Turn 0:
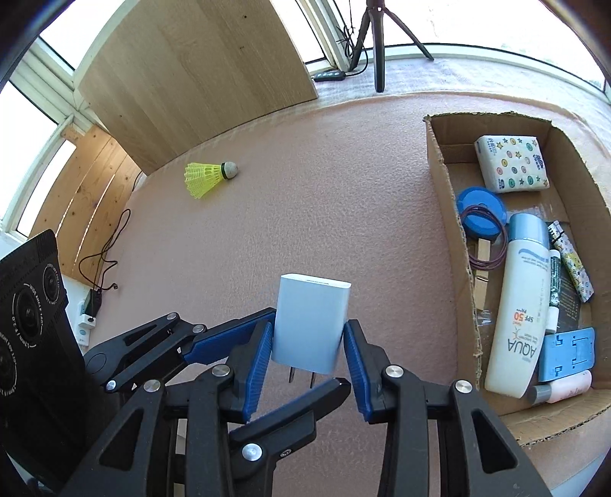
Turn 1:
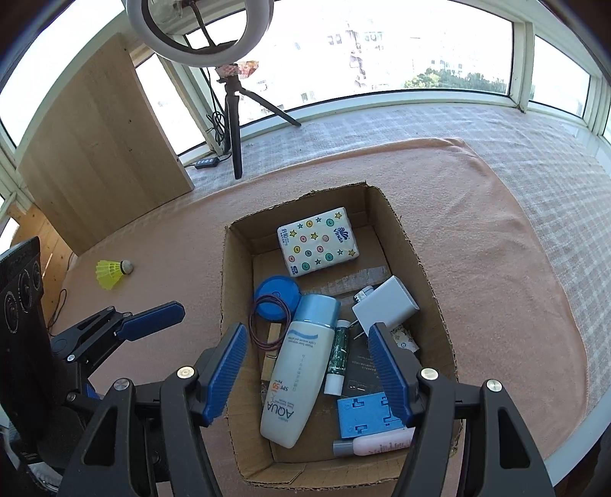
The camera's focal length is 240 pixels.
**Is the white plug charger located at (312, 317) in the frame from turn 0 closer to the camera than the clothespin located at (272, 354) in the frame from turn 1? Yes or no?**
yes

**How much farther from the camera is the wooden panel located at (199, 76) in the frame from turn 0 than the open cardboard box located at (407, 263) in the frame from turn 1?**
118 millimetres

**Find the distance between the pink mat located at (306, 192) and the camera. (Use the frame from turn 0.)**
267 millimetres

